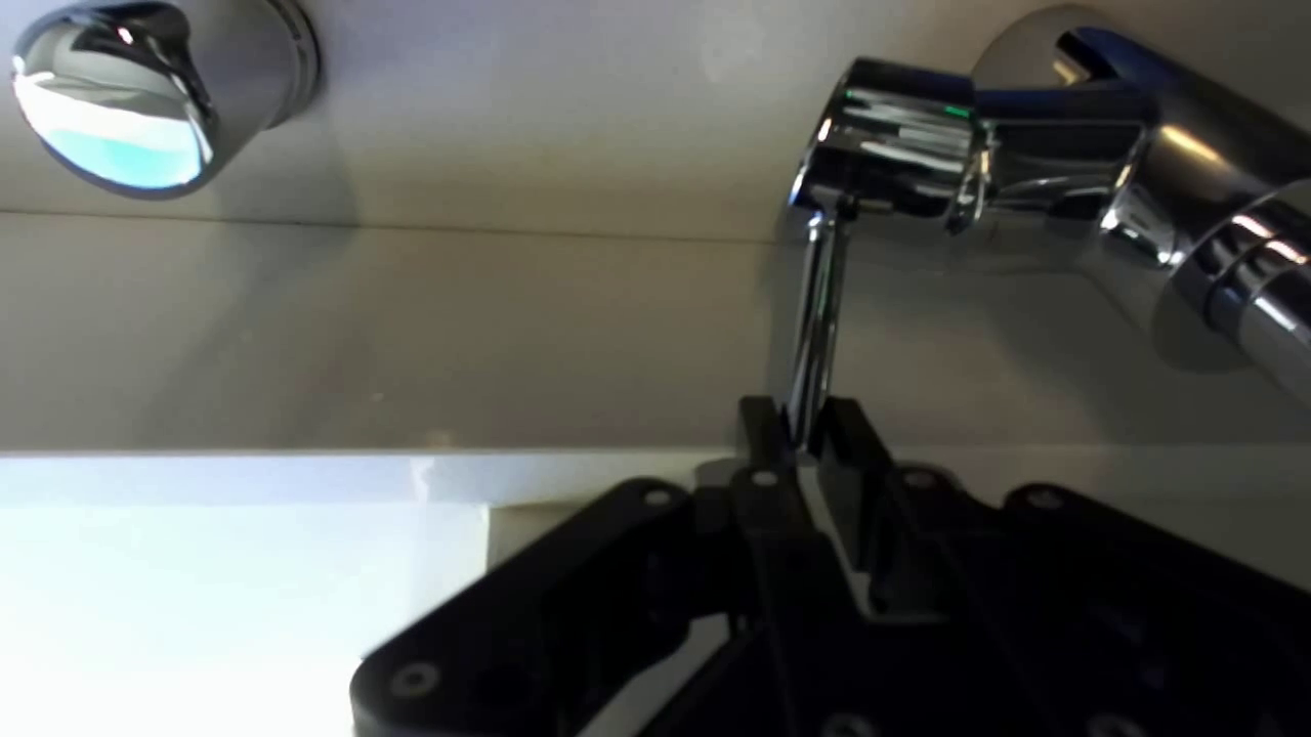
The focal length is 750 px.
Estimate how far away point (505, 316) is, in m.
0.22
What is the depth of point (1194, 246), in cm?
16.1
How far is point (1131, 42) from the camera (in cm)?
20.7
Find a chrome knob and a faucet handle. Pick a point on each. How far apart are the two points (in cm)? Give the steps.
Chrome knob: pixel (118, 112), depth: about 16.1 cm
Faucet handle: pixel (816, 318), depth: about 16.8 cm
Gap in the image plane: about 15.7 cm
Depth gap = 16.8 - 16.1 = 0.7 cm
Distance = sqrt(gap in the image plane^2 + depth gap^2) = sqrt(15.7^2 + 0.7^2) = 15.7 cm
